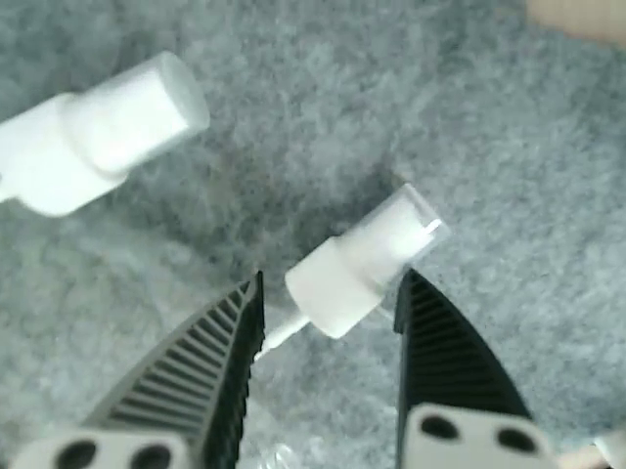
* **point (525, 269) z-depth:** 0.14 m
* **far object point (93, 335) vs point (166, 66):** point (93, 335)
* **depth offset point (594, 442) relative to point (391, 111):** 0.07 m
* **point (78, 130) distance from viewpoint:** 0.09 m
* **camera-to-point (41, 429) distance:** 0.15 m
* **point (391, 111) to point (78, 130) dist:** 0.07 m
